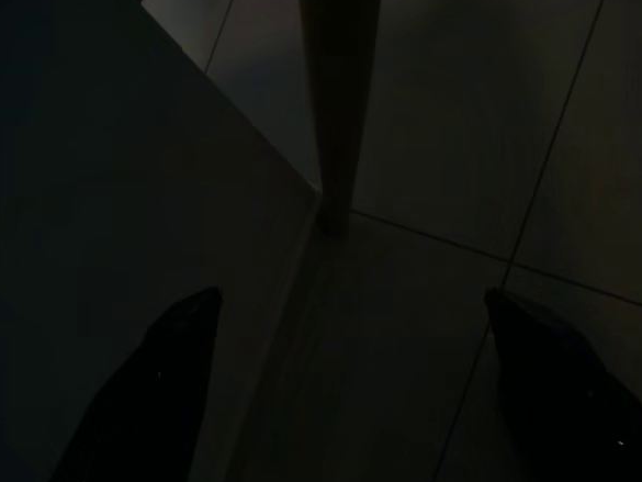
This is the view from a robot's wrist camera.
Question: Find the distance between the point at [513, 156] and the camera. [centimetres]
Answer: 65.8 centimetres

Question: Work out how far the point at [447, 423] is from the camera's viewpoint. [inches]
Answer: 24.6 inches

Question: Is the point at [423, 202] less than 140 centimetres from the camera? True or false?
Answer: True

